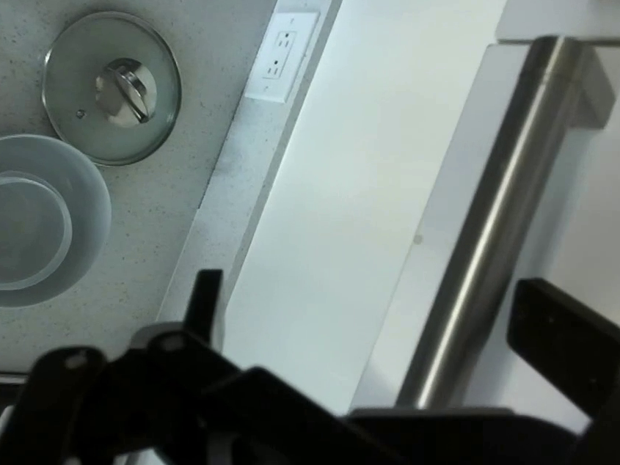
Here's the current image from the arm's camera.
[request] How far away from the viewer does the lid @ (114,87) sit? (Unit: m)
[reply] 0.596 meters
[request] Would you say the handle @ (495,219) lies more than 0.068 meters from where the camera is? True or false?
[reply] True
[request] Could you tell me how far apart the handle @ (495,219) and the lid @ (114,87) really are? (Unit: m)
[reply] 0.549 meters
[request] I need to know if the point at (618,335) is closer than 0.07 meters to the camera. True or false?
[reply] False
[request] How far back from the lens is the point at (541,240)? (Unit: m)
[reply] 0.166 meters
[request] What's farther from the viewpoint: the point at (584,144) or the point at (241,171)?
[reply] The point at (241,171)
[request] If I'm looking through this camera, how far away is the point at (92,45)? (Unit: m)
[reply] 0.574 meters
